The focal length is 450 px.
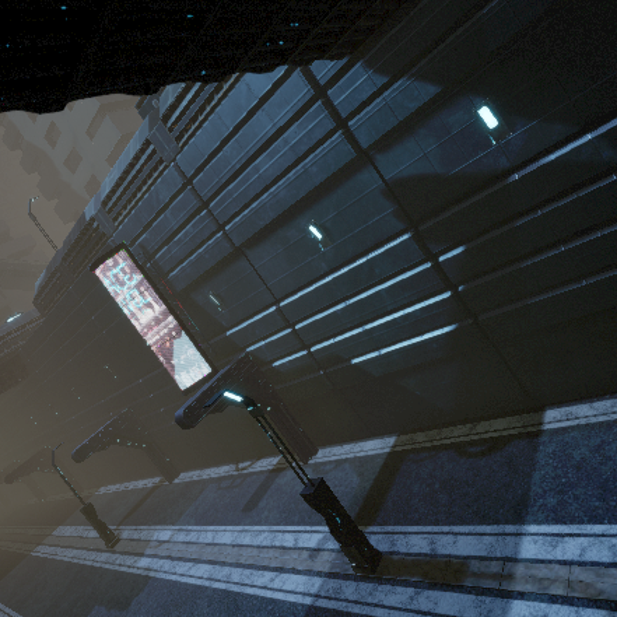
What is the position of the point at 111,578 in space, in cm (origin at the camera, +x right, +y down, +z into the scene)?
(-843, 1140, 2054)

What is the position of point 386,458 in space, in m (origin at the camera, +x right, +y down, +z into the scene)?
(2.53, 4.73, 14.99)

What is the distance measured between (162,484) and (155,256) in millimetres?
15667

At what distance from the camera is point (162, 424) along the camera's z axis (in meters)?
25.6

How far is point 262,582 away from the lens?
13.7m

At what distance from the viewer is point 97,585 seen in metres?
20.8

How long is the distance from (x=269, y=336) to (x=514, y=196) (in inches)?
395

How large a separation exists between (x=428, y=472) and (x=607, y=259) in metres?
7.33

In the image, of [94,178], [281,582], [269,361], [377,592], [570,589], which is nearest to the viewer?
[570,589]

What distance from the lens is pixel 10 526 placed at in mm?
46328

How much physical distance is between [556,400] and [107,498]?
3086 centimetres

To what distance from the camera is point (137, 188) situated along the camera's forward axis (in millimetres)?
16979

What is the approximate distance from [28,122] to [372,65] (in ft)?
149

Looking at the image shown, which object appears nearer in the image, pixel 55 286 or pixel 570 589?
pixel 570 589

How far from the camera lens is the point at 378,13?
26.7ft

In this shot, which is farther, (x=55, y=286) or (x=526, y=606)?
(x=55, y=286)

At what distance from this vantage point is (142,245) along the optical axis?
1793 cm

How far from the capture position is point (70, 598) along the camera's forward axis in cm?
2150

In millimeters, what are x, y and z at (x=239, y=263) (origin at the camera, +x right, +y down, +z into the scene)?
(-2418, -1646, 15747)

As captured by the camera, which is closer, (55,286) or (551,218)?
(551,218)

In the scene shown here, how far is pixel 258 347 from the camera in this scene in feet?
56.6

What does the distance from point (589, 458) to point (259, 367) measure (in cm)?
1148

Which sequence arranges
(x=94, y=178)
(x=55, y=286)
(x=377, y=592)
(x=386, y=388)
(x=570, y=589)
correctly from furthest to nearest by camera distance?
(x=94, y=178)
(x=55, y=286)
(x=386, y=388)
(x=377, y=592)
(x=570, y=589)
